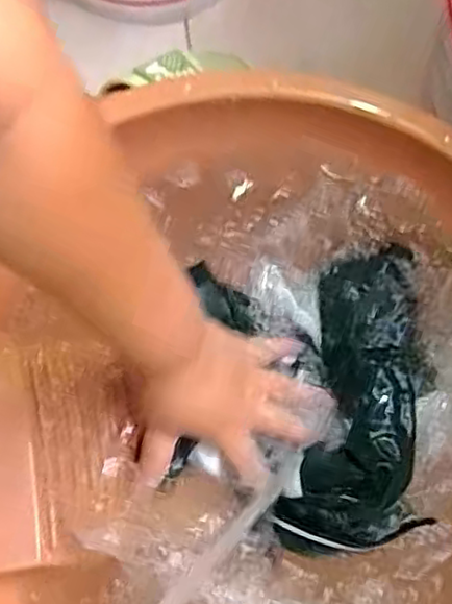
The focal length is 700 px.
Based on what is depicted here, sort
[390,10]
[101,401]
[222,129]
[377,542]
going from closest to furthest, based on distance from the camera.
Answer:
[377,542] → [101,401] → [222,129] → [390,10]

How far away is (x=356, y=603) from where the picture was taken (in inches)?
16.95

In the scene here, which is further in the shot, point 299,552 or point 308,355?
point 308,355

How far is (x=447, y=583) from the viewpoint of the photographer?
0.444 metres

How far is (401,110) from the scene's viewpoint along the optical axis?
1.751 feet

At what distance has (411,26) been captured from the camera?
72.6cm

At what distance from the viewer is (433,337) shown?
520 mm

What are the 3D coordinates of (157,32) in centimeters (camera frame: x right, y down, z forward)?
(-6.5, -26.6, 76.8)

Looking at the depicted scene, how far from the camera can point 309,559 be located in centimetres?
46.1

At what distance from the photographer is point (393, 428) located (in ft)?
1.576

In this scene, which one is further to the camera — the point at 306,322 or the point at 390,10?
the point at 390,10

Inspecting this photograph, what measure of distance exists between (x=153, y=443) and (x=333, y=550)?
14.5 centimetres

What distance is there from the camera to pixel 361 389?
0.507 m

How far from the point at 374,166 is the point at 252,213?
100 millimetres

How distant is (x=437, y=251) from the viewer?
1.762 feet

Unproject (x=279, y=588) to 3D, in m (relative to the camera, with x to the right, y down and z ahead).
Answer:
(0.034, 0.187, 0.439)

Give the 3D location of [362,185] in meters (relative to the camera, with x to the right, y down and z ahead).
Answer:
(0.107, -0.089, 0.555)

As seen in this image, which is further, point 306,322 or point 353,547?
point 306,322

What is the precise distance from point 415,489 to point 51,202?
0.300m

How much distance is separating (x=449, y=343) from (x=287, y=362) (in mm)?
122

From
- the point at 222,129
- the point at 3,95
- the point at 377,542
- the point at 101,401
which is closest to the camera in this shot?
the point at 3,95

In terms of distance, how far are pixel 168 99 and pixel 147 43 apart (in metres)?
0.246

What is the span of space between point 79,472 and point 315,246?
241mm
